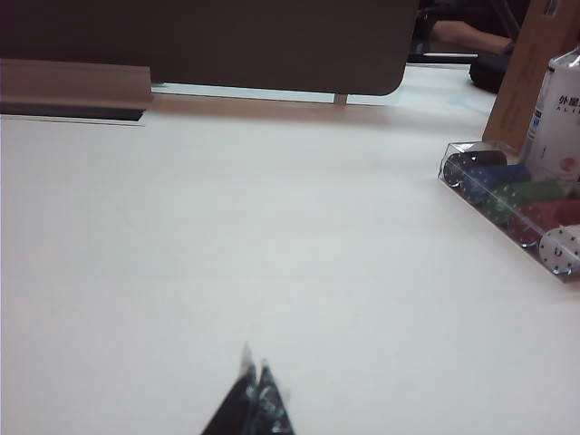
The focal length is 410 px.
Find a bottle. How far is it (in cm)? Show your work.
Location: (561, 112)
Edge pixels: (550, 60), (550, 178)
Size in pixels = 178 - 60 = 118 px
Actual size ≈ 12.7 cm
Distance from the camera = focal length · actual size / size in pixels = 410 · 12.7 / 118 = 44.1 cm
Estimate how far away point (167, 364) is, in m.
0.26
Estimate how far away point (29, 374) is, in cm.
24.9
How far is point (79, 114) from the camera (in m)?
0.61
